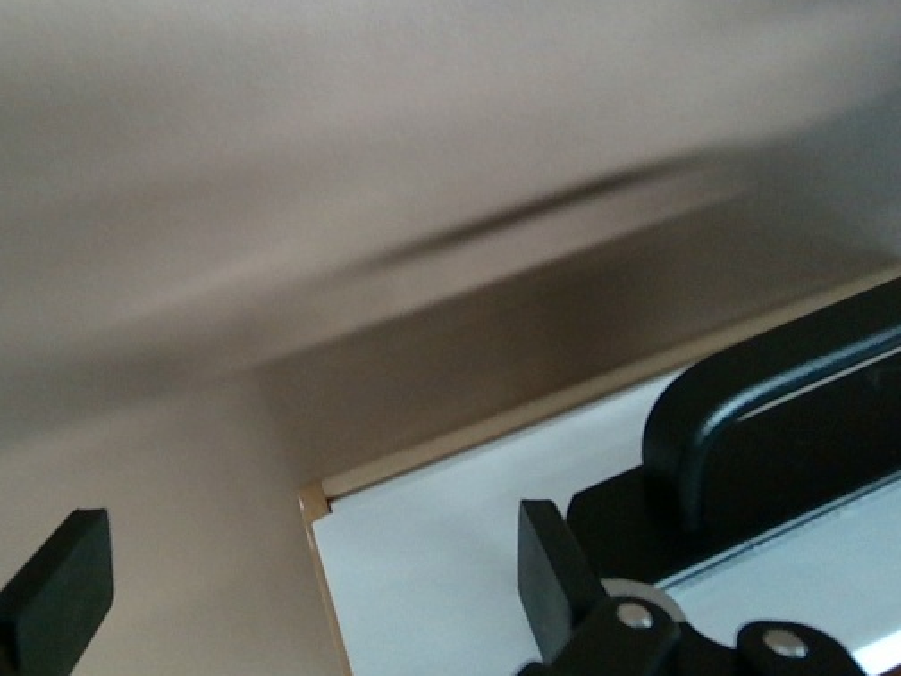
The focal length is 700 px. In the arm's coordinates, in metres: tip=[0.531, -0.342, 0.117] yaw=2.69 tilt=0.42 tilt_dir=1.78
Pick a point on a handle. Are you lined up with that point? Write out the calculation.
Handle: pixel (828, 342)
Going straight down, the gripper lands at: (253, 295)
Offset right in the picture ≈ 0.146 m
Offset up in the picture ≈ 0.021 m (as if seen from straight overhead; perspective puts the point's pixel below the landing spot)
Picture right, in the arm's axes = (cos(yaw), sin(yaw)) = (cos(2.69), sin(2.69)) = (-0.900, 0.436)
Picture up, in the arm's axes = (-sin(yaw), cos(yaw)) = (-0.436, -0.900)
Move = offset right · picture right + offset up · picture up = 0.146 · (-0.900, 0.436) + 0.021 · (-0.436, -0.900) = (-0.141, 0.045) m
Target = tip + move = (0.531, -0.342) + (-0.141, 0.045) = (0.390, -0.297) m
Distance to move = √((-0.141)² + 0.045²) = 0.148 m
Lined up (within 0.02 m)? 0.148 ≥ 0.02, so no
